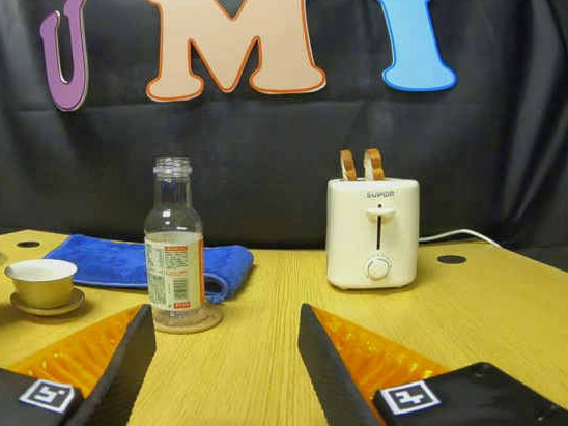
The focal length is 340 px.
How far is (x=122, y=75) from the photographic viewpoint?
0.608 metres

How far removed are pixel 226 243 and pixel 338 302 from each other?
34.5cm

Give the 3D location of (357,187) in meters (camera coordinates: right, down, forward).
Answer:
(0.098, -0.037, 0.435)

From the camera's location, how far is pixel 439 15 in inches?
22.01

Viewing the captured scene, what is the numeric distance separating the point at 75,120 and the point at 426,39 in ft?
2.717

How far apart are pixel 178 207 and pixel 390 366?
279 millimetres

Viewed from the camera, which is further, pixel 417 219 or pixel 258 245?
pixel 258 245

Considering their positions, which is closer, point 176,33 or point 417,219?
point 417,219

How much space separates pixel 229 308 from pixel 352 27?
2.073 ft

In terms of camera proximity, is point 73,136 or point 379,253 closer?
point 379,253

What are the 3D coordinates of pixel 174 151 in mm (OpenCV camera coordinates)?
(-226, -142, 648)

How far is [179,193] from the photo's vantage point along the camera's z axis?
330mm

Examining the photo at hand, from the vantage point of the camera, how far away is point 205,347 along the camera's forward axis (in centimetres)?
31.2

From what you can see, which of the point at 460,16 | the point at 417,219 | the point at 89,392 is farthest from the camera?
the point at 460,16

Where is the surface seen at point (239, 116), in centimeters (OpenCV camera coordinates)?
(-8.5, -21.5, 62.1)

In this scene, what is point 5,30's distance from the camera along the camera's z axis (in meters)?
0.571

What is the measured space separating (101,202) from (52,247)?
17.1 centimetres

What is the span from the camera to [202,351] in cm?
30.4

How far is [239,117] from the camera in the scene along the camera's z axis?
2.040 ft

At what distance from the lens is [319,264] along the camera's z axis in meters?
0.608

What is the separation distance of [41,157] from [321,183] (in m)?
0.680

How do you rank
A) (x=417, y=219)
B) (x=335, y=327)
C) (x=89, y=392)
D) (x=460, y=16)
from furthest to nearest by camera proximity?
(x=460, y=16), (x=417, y=219), (x=335, y=327), (x=89, y=392)

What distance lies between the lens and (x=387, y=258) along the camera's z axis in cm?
43.8
